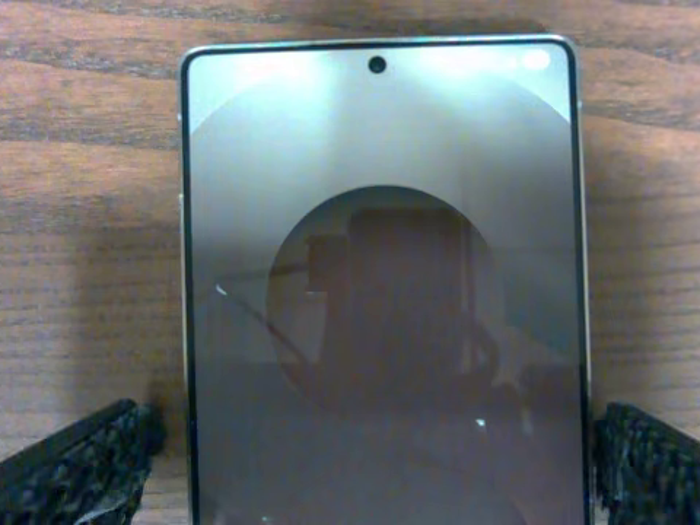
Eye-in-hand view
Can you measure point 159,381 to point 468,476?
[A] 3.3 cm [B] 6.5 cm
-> B
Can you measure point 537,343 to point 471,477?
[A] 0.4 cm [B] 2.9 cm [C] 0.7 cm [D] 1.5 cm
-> B
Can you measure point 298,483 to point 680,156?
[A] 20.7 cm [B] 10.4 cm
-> B
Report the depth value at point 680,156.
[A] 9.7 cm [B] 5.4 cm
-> A
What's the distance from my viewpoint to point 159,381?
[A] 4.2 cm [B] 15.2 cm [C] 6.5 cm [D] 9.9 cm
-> D
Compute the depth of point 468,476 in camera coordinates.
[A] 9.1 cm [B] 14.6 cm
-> A
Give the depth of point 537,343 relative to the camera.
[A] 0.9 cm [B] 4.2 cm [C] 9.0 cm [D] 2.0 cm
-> C
